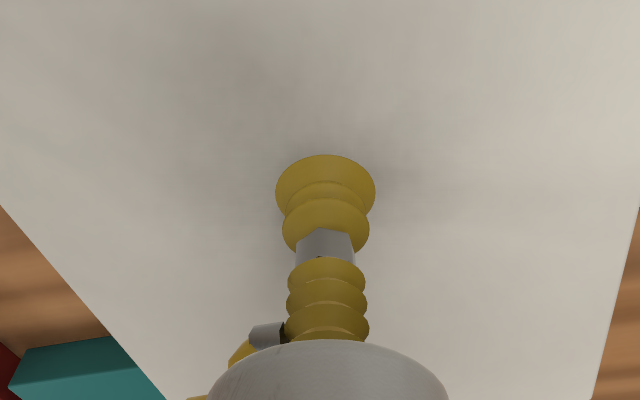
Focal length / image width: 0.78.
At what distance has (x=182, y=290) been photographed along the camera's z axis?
149 mm

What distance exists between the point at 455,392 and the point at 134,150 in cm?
14.5

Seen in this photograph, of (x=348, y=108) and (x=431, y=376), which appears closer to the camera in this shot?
(x=431, y=376)

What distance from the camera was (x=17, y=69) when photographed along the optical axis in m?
0.10

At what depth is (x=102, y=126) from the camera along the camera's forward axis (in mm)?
112

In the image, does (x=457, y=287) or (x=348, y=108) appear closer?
(x=348, y=108)

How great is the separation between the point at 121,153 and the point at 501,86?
0.282ft

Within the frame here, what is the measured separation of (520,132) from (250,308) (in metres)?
0.09

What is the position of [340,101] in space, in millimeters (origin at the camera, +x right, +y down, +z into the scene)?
(4, -21, 108)

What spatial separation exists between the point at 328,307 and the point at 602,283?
0.10m

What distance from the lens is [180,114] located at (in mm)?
110

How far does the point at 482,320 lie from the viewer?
159 mm

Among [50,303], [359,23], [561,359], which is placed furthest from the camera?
[50,303]

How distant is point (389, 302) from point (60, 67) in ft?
0.35

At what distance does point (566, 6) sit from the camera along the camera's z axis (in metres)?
0.10

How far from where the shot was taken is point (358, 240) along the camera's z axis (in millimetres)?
115

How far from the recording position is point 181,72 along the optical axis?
0.10 m

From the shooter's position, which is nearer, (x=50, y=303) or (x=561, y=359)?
(x=561, y=359)

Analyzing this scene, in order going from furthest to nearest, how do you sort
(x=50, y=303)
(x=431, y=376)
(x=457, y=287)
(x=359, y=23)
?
(x=50, y=303) > (x=457, y=287) > (x=359, y=23) > (x=431, y=376)

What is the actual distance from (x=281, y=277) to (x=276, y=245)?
0.01 meters

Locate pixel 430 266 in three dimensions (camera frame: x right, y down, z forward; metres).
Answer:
(0.031, 0.019, 0.142)

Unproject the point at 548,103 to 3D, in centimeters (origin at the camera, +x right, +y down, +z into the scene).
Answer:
(4.9, -2.1, 10.8)

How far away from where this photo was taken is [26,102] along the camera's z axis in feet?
0.35
